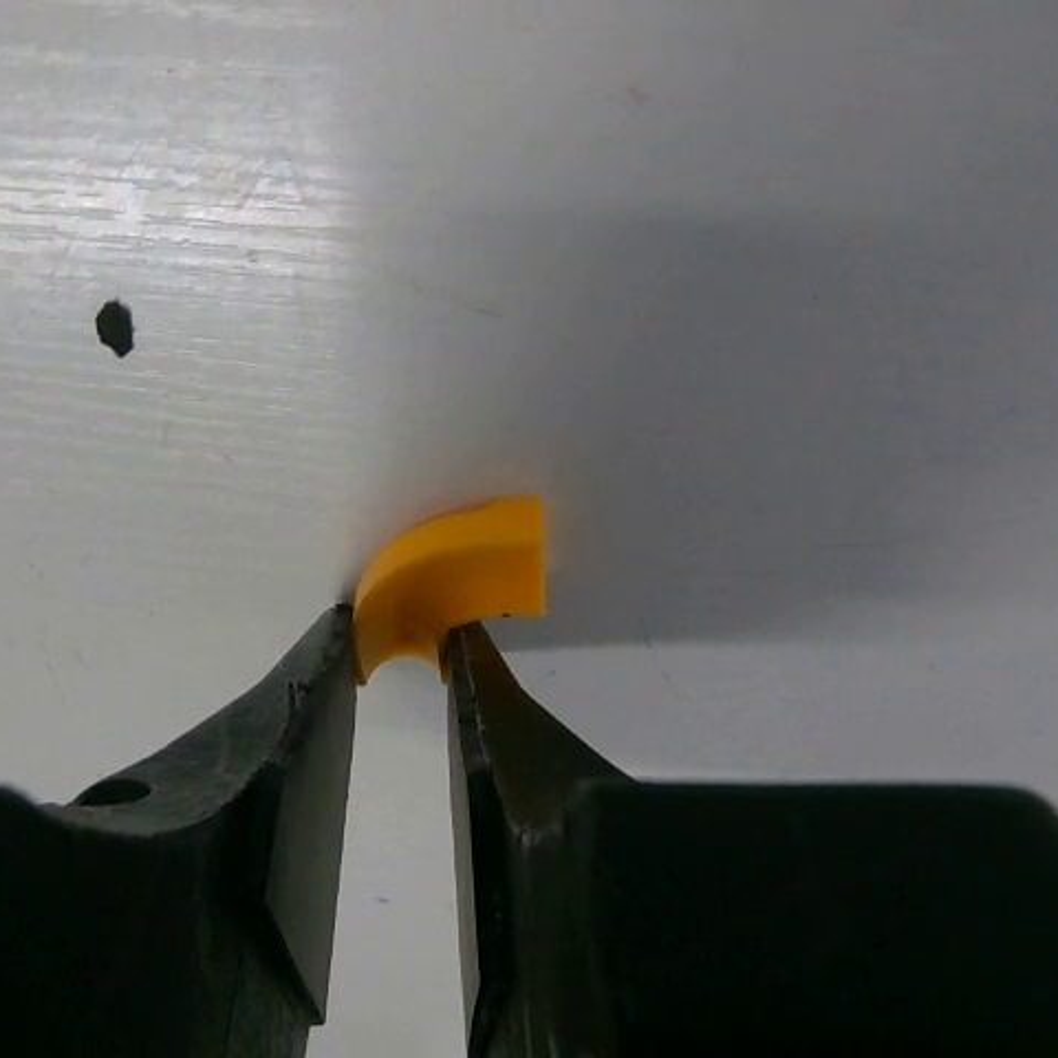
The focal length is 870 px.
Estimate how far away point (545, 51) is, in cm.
9.1
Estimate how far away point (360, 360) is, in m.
0.117
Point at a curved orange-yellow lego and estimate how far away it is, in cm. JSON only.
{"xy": [459, 569], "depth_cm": 13.1}
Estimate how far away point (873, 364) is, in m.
0.111
